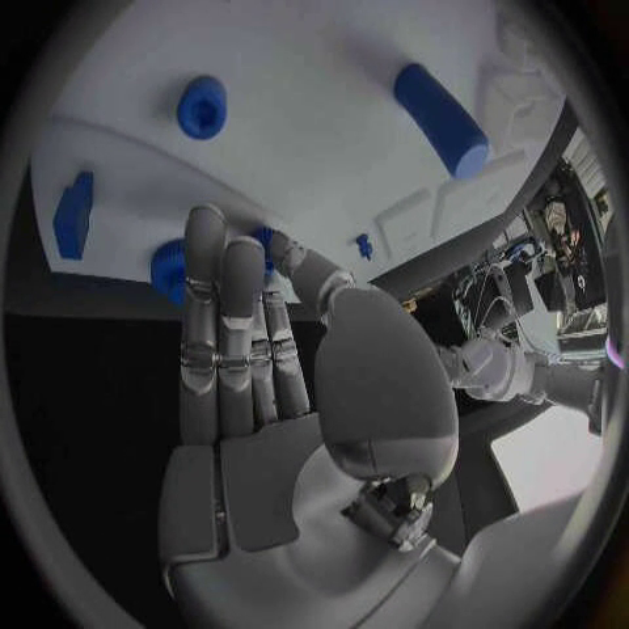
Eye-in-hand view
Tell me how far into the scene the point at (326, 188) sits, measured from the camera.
Around 3.7in.
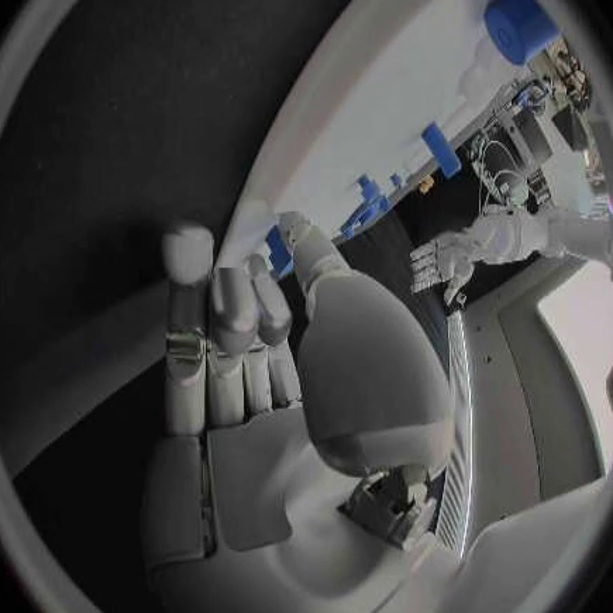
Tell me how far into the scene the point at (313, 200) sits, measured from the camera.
Around 4.1in.
